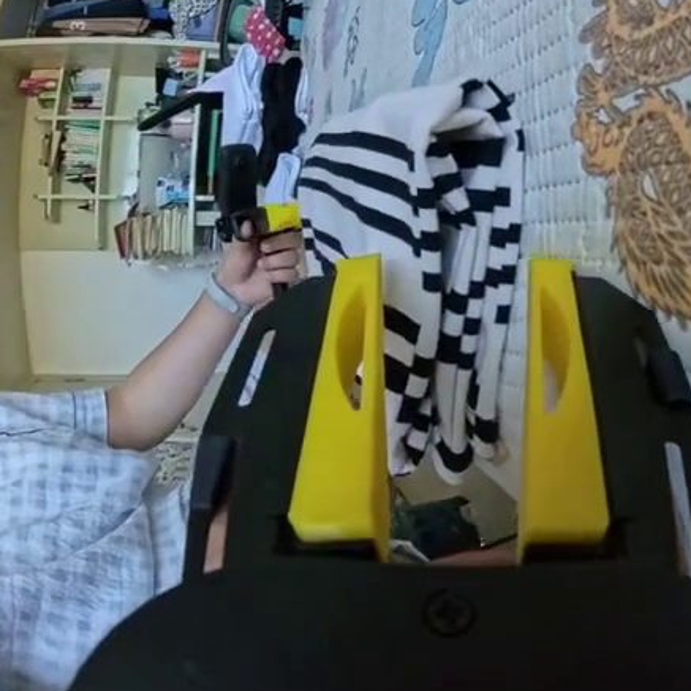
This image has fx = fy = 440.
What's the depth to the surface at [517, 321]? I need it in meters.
The depth is 0.174 meters.

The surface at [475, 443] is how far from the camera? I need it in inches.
8.6 inches.

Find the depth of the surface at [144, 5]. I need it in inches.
Close to 86.1 inches.

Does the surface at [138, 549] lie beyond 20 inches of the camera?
no

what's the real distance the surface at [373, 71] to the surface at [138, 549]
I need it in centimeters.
Around 51.4 centimeters, point to point.

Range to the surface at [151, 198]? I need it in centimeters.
Somewhere near 290.8 centimeters.

